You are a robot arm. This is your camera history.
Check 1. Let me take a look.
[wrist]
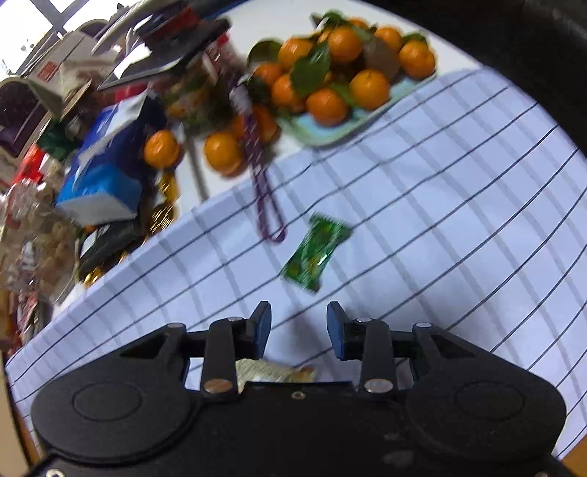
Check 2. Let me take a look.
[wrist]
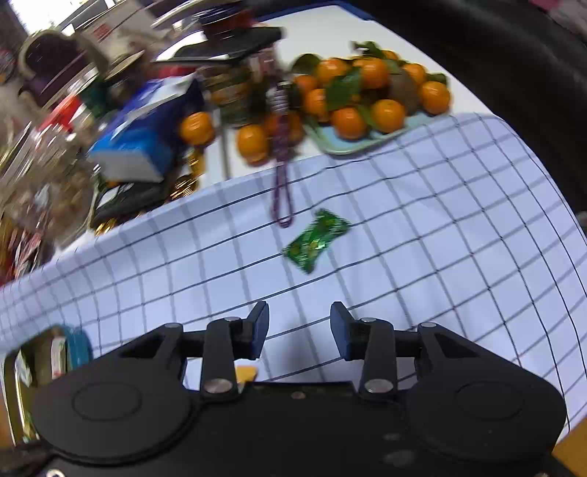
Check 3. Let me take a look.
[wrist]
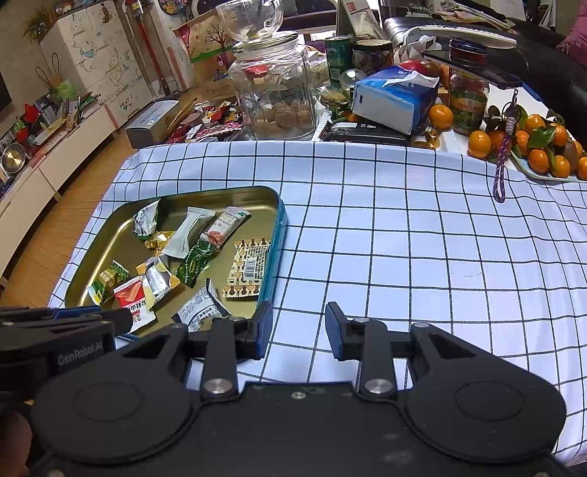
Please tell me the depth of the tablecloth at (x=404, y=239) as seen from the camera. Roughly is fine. about 283 mm
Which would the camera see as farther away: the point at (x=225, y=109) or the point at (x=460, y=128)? the point at (x=225, y=109)
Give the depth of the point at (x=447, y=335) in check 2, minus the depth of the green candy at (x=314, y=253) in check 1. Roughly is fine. -125 mm
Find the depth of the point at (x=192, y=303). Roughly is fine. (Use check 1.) about 229 mm
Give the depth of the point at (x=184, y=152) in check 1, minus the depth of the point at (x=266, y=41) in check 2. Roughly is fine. 72 mm
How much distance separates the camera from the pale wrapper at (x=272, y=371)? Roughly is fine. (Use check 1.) about 173 mm
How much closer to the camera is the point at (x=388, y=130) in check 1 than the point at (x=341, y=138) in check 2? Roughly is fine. 62 mm
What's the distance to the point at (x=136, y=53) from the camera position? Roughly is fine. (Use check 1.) about 230 mm
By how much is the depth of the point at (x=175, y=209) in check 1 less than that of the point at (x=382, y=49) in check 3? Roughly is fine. 152 mm
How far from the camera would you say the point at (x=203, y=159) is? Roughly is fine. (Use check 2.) about 311 mm
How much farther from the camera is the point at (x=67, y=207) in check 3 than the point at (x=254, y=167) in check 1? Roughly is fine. 944 mm
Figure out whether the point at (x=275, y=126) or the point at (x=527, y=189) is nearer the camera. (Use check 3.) the point at (x=527, y=189)
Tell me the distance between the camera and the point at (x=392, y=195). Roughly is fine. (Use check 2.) about 255 mm
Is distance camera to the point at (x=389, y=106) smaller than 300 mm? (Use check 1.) yes
